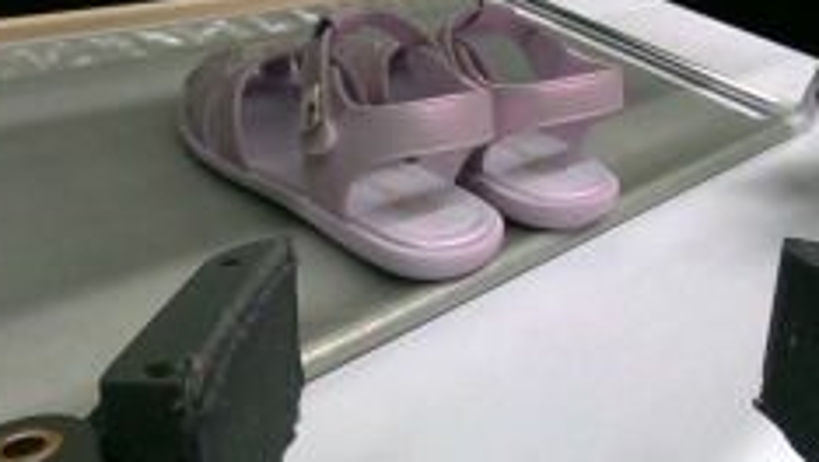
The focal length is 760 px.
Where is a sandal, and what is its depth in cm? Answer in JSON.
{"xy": [348, 145], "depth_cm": 25.1}
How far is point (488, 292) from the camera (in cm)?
27.6
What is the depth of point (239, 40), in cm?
42.9
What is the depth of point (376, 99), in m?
0.279
